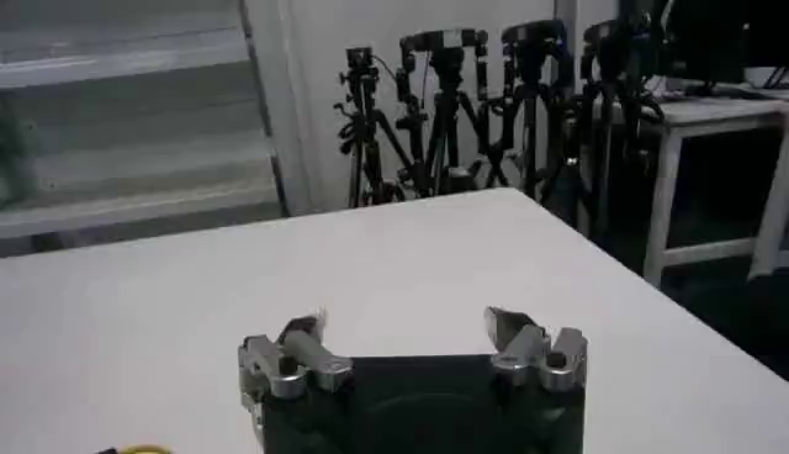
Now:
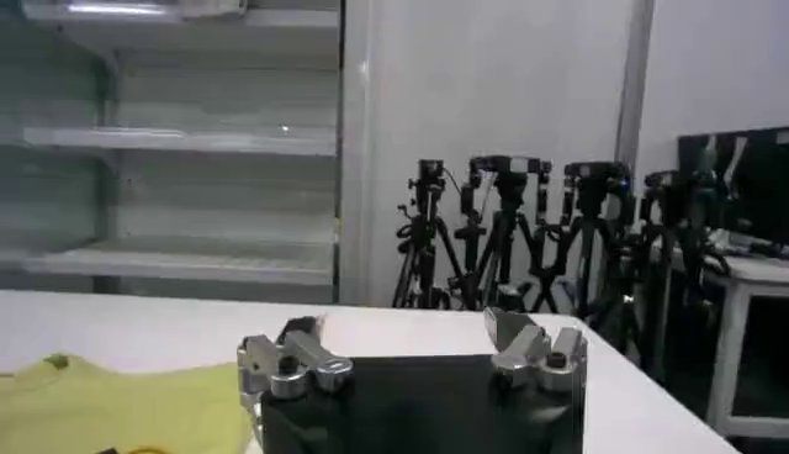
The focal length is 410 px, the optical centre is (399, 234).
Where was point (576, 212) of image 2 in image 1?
[517, 81]
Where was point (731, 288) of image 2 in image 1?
[665, 133]
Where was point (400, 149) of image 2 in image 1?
[324, 42]
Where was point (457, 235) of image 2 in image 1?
[400, 125]
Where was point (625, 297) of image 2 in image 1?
[569, 159]
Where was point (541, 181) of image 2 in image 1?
[479, 54]
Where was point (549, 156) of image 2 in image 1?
[483, 24]
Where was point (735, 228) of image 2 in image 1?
[670, 73]
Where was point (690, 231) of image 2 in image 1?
[629, 83]
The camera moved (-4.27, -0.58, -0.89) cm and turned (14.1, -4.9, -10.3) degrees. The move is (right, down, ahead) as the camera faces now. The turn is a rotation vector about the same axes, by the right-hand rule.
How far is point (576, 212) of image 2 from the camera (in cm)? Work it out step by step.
Same point in image 1: (517, 81)
Lens distortion: small
With the camera's turn undone = (517, 81) rotated by (-14.1, 4.9, 10.3) degrees = (565, 211)
Shift in x = 565 - 576 = -11 px
Pixels from centre = 565 - 399 = 166 px
Depth = (focal length * move right - pixels from centre * move ahead) / shift = (410 * (-4.27) - 166 * (-0.89)) / (-11) = (-1750.7 - (-147.74)) / (-11) = -1602.96 / (-11) = 145.7 cm
